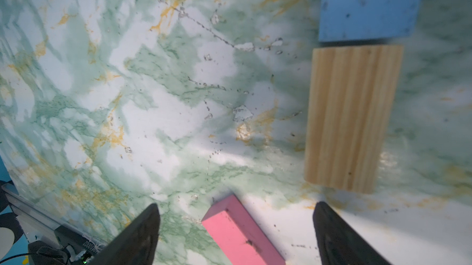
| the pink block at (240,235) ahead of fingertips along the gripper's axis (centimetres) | 0.8 |
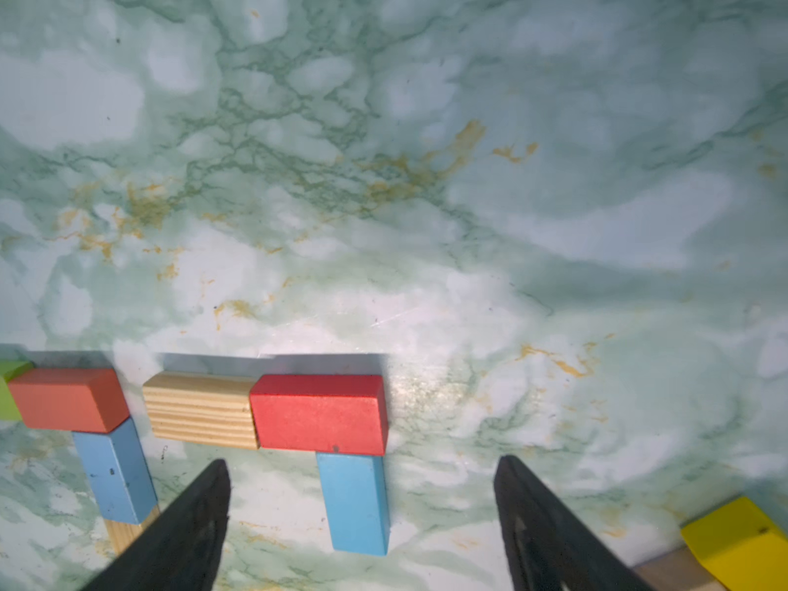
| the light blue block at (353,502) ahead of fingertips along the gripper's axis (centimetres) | 3.4 |
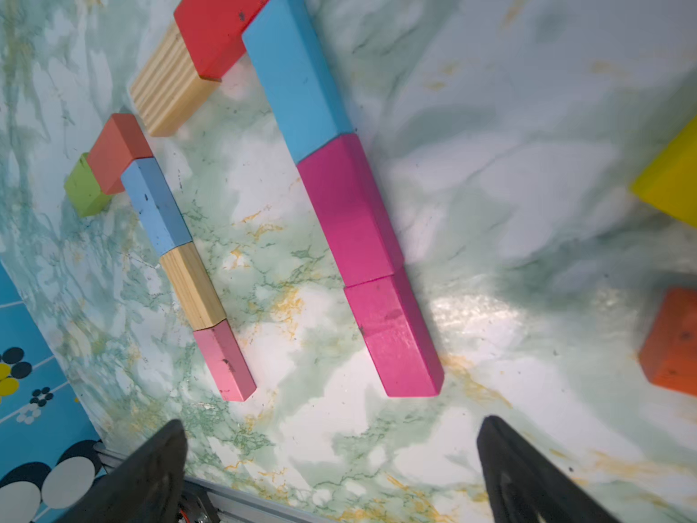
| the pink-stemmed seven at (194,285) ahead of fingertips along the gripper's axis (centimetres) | 12.5 |
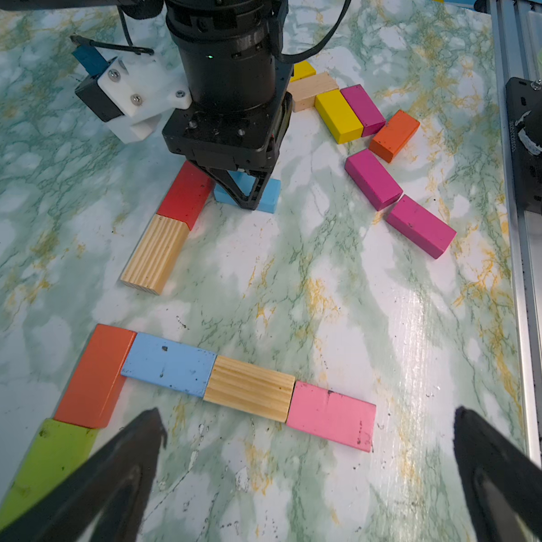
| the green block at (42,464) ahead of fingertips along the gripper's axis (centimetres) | 4.9 |
